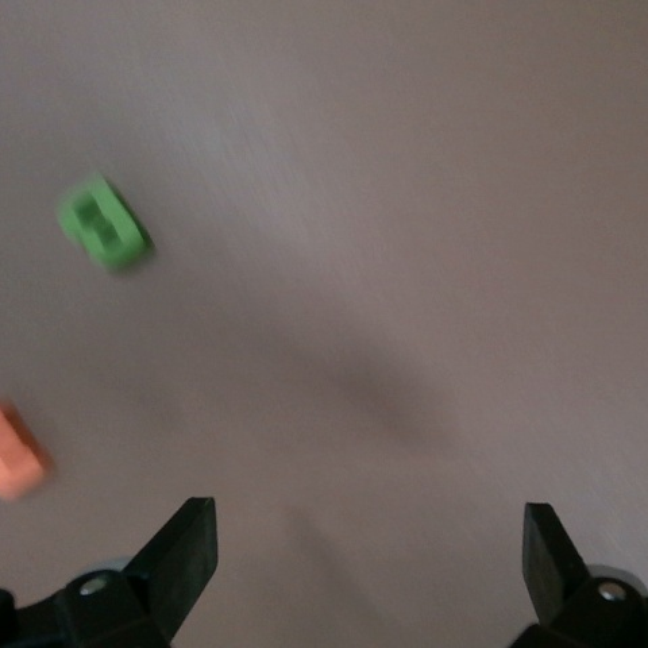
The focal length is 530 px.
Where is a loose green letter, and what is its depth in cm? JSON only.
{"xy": [103, 222], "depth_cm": 20.8}
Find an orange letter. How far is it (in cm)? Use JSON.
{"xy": [4, 448], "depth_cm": 20.2}
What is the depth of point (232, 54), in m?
0.214
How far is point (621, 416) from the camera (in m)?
0.221
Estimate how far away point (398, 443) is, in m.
0.215
